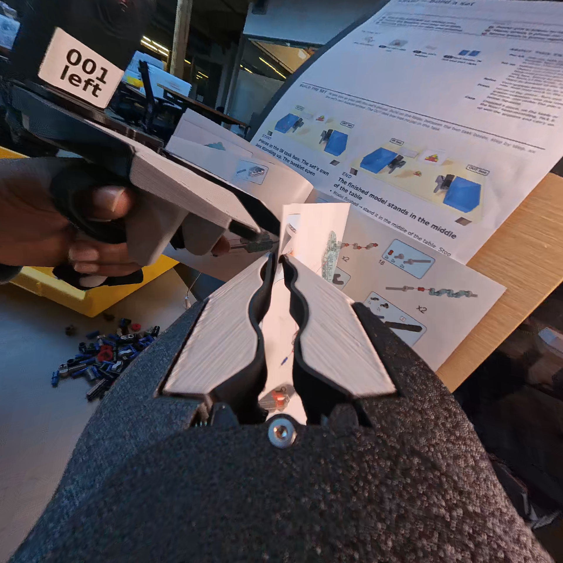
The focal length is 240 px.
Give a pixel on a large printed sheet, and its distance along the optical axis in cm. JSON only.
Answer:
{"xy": [426, 122], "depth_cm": 22.4}

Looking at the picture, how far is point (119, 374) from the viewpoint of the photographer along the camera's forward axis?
0.287 m

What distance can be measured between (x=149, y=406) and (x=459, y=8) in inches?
18.53

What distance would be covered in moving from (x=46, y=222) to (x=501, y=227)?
0.329 meters

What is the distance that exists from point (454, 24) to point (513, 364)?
67.44 inches

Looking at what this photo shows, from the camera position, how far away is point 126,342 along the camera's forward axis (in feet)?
1.085

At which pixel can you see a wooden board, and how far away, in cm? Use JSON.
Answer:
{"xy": [502, 274], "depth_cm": 17.3}

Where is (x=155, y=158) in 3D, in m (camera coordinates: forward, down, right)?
(0.111, -0.058, -0.059)

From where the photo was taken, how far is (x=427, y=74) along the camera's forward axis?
24.3 cm

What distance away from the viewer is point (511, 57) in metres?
0.228

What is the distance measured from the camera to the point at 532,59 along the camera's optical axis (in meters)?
0.222

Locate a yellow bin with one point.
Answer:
[75, 292]

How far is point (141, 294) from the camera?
16.56 inches

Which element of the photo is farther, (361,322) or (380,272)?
(380,272)

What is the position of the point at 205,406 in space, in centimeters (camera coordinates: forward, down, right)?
(6.1, 3.3, -2.0)

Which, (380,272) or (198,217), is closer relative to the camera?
(198,217)

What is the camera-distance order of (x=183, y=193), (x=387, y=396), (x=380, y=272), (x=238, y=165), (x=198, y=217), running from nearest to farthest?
1. (x=387, y=396)
2. (x=183, y=193)
3. (x=198, y=217)
4. (x=380, y=272)
5. (x=238, y=165)

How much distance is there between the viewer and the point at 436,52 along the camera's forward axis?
25.2 cm

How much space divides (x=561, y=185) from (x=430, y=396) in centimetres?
21.4

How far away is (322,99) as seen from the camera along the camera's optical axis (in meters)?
0.272
